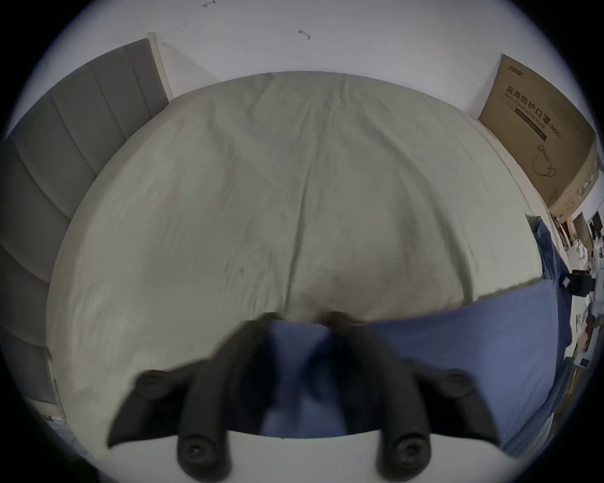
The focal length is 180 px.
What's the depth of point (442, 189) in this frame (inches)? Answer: 6.2 in
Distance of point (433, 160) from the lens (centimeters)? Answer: 18.5 cm
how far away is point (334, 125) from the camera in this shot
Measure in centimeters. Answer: 21.1 cm
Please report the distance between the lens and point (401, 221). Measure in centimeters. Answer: 13.6 cm
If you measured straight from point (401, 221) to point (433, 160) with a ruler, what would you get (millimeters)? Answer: 144 mm
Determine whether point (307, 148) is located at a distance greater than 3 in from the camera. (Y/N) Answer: Y
